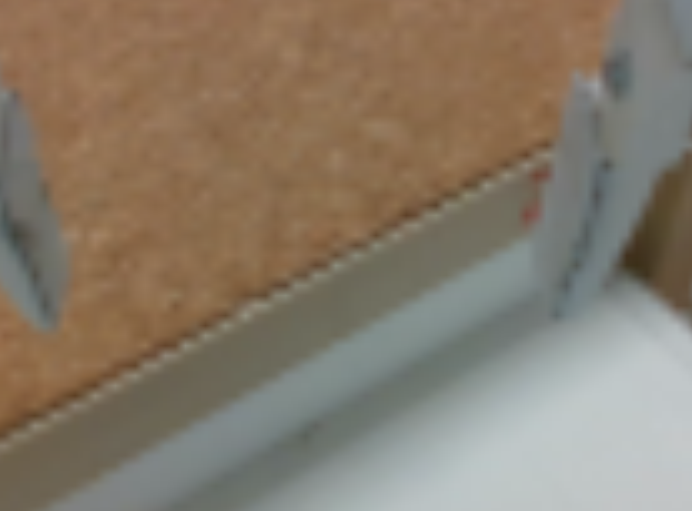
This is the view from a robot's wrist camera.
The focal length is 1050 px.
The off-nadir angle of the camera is 37°.
